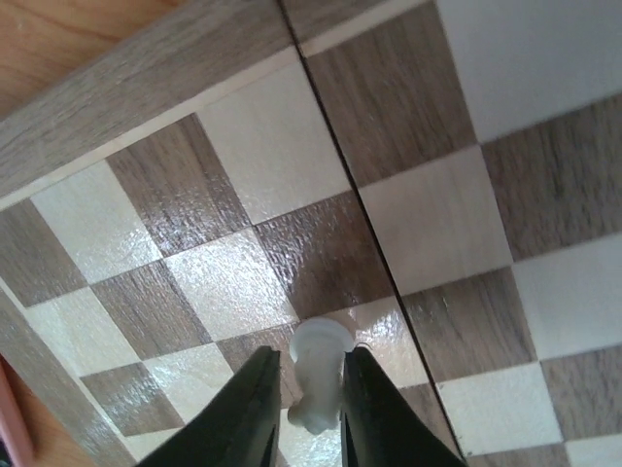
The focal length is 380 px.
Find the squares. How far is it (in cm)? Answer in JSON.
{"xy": [234, 282], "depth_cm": 10.7}
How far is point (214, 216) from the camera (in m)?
0.100
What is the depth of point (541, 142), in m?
0.080
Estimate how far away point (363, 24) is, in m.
0.077
